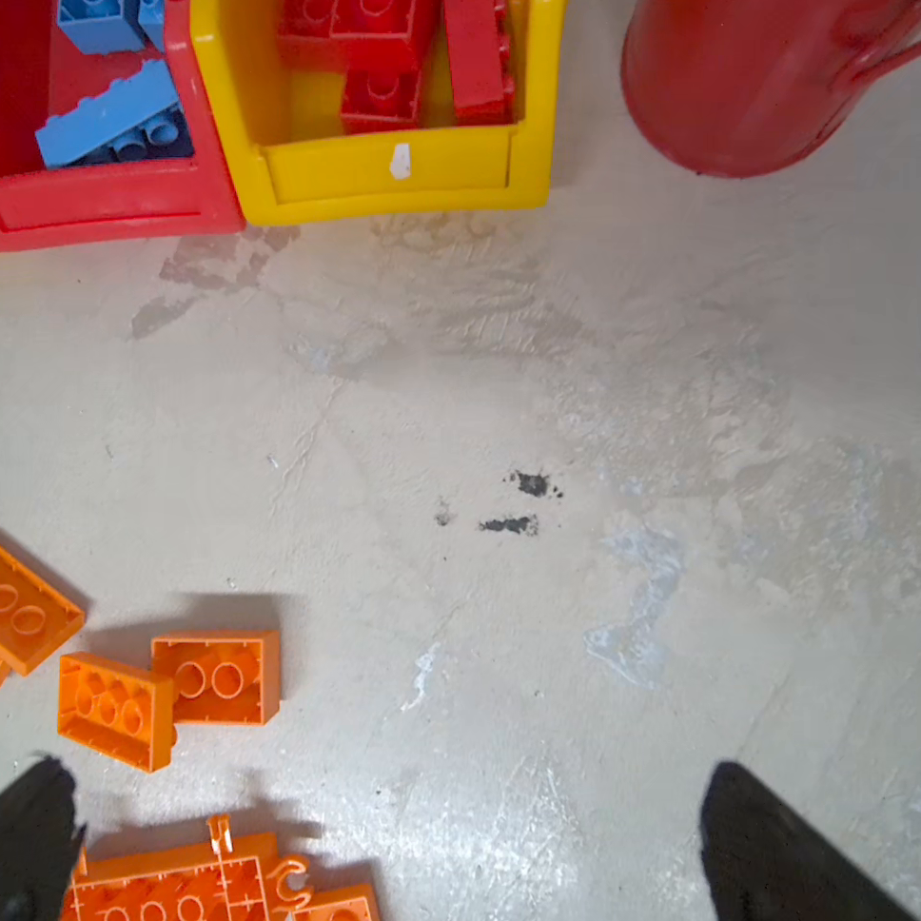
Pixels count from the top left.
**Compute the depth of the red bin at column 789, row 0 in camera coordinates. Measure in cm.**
about 17.7 cm

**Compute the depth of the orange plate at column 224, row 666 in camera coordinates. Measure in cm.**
about 26.0 cm

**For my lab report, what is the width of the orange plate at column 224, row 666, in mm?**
about 43 mm

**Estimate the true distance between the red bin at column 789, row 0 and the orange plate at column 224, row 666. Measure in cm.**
about 27.8 cm

